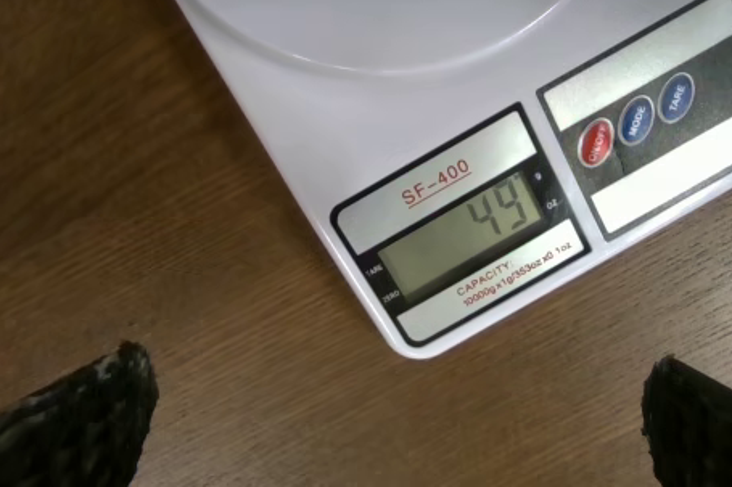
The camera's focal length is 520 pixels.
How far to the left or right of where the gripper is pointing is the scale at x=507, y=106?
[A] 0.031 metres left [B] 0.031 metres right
B
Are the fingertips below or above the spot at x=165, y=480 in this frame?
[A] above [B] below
A
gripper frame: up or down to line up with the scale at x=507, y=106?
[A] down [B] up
B
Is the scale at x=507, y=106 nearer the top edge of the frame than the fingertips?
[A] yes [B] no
A
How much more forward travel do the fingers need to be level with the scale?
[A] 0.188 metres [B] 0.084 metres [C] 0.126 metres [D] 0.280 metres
B
